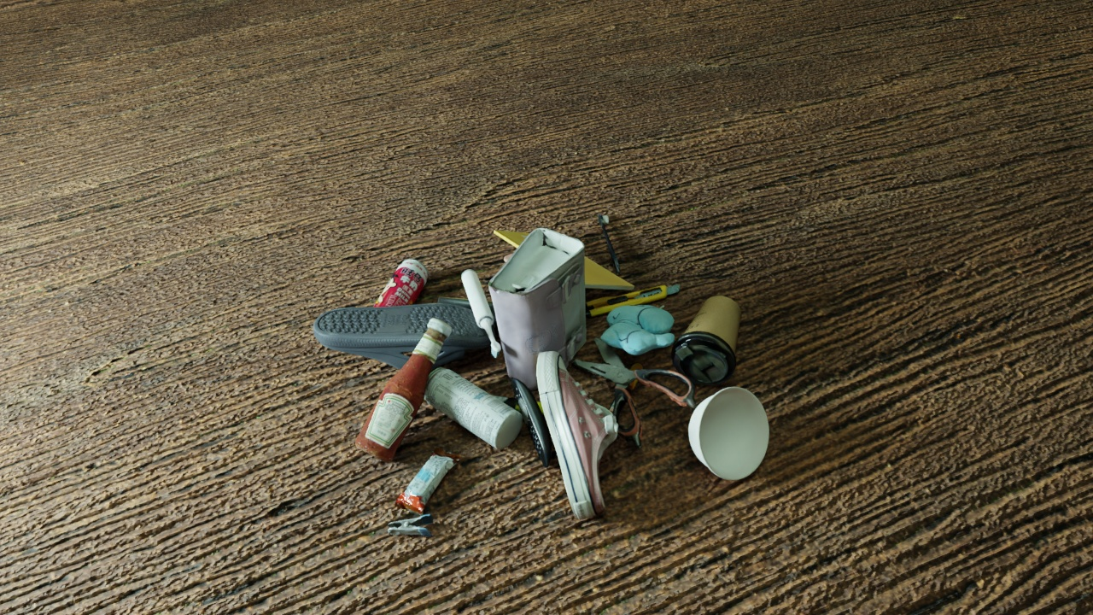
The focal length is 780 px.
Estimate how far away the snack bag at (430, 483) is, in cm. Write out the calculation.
Edge pixels: (445, 452), (407, 509)
Real size across the view ≈ 9.0 cm
Size in pixels = sqrt((445 - 407)^2 + (509 - 452)^2) = 69 px
Distance from the camera = focal length * real size / size in pixels = 780 * 9.0 / 69 = 101.7 cm
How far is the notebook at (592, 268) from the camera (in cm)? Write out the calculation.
Edge pixels: (493, 231), (633, 287)
Real size across the view ≈ 24.8 cm
Size in pixels = sqrt((633 - 493)^2 + (287 - 231)^2) = 151 px
Distance from the camera = focal length * real size / size in pixels = 780 * 24.8 / 151 = 128.1 cm
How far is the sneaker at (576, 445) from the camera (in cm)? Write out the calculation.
Edge pixels: (553, 351), (601, 512)
Real size across the view ≈ 22.2 cm
Size in pixels = sqrt((601 - 553)^2 + (512 - 351)^2) = 168 px
Distance from the camera = focal length * real size / size in pixels = 780 * 22.2 / 168 = 103.1 cm
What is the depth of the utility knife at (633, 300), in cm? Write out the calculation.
Edge pixels: (587, 309), (680, 287)
Real size across the view ≈ 15.5 cm
Size in pixels = sqrt((680 - 587)^2 + (309 - 287)^2) = 96 px
Distance from the camera = focal length * real size / size in pixels = 780 * 15.5 / 96 = 125.9 cm
